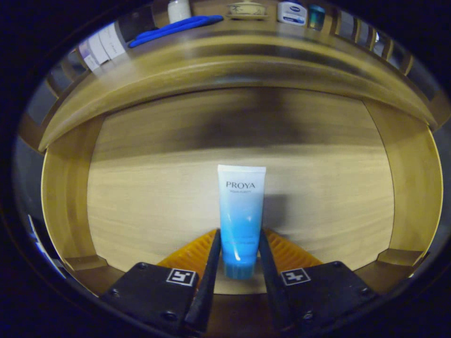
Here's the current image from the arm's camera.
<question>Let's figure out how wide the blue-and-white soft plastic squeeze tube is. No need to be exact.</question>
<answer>To grasp the blue-and-white soft plastic squeeze tube, the gripper must open about 0.03m.</answer>
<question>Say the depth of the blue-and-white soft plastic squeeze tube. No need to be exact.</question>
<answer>From the viewpoint of this photo, the blue-and-white soft plastic squeeze tube is 0.11m away.</answer>
